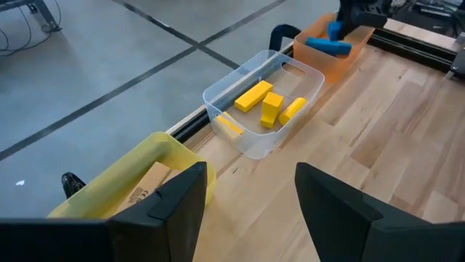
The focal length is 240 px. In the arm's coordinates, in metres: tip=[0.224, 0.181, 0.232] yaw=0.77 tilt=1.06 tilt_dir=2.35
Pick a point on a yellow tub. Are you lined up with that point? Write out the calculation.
Yellow tub: at (94, 203)
Going straight down, the gripper lands: below the image
Error right in the image ~ -0.209 m
Error up in the image ~ 0.082 m
Image right, in the arm's axes = (cos(yaw), sin(yaw)) = (cos(0.77), sin(0.77)) = (0.718, 0.696)
Image up, in the arm's axes = (-sin(yaw), cos(yaw)) = (-0.696, 0.718)
Move = error right * image right + error up * image up = -0.209 * (0.718, 0.696) + 0.082 * (-0.696, 0.718) = (-0.207, -0.087) m
Goal = tip + move = (0.224, 0.181) + (-0.207, -0.087) = (0.017, 0.094) m
Length of the move = sqrt((-0.207)**2 + (-0.087)**2) = 0.225 m
Lined up (within 0.02 m)? 0.225 >= 0.02, so no
